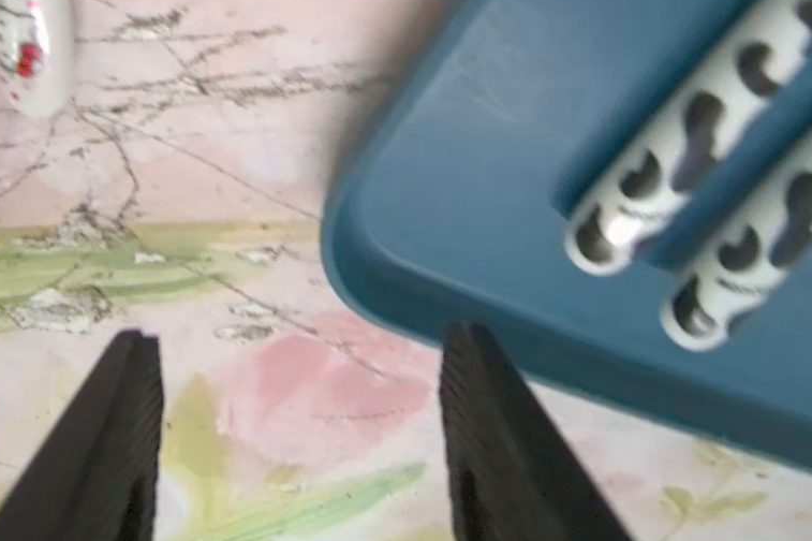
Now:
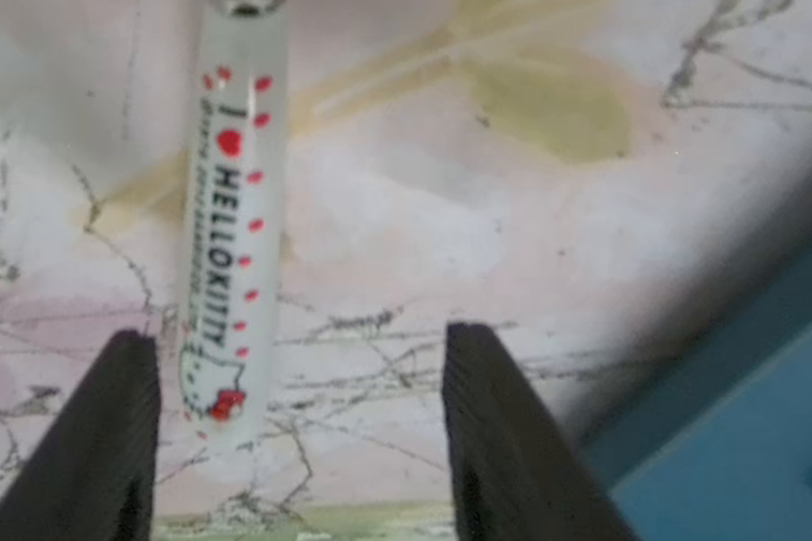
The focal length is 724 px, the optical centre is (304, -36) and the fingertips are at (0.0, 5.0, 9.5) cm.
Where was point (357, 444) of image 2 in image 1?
[172, 155]
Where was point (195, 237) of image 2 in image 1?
out of view
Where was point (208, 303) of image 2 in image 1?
out of view
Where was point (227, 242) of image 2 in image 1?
out of view
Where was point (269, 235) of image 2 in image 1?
out of view
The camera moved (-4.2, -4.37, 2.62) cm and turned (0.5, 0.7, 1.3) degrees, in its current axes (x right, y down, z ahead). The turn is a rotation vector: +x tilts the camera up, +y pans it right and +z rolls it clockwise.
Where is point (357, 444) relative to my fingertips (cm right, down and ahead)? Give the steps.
Match in image 1: (172, 155)
Lens distortion: small
Without the rotation = (172, 155) rotated by (-0.5, -0.7, -1.3) degrees = (167, 165)
Parallax in y = 165 − 444 = -279 px
Pixels from centre = 165 − (-36) = 201 px
Depth = (focal length × move down − pixels from centre × move ahead) ÷ parallax = (724 × (-4.37) − 201 × 2.62) ÷ (-279) = (-3163.88 − 526.62) ÷ (-279) = -3690.5 ÷ (-279) = 13.2 cm
Right of the camera ≈ 1.0 cm
Down from the camera ≈ 8.2 cm
Offset = (right, down, depth) − fingertips = (1.0, 8.2, 13.2) − (0.0, 5.0, 9.5) = (1.0, 3.2, 3.7) cm
Is that point where the fingertips would close? no
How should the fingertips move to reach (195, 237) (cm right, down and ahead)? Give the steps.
Match in image 1: out of view, so can't triangulate
Estimated depth ≈ 9.7 cm
Right of the camera ≈ -1.5 cm
Down from the camera ≈ 3.4 cm
Offset = (right, down, depth) − fingertips = (-1.5, 3.4, 9.7) − (0.0, 5.0, 9.5) = (-1.5, -1.6, 0.2) cm
Is that point where the fingertips would close? maybe
